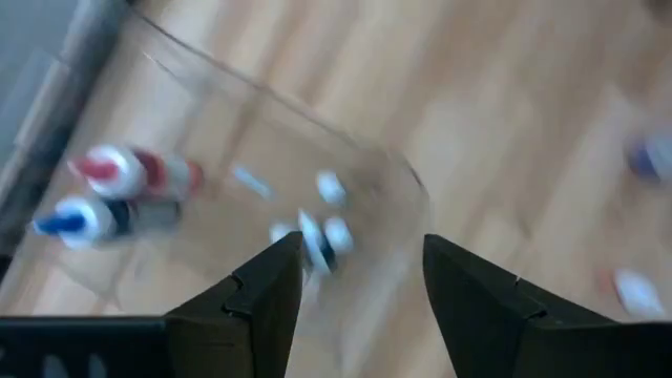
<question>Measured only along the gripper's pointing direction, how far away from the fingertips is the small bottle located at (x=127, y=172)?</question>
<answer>10.0 cm</answer>
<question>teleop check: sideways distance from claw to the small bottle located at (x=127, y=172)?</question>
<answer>13.9 cm to the left</answer>
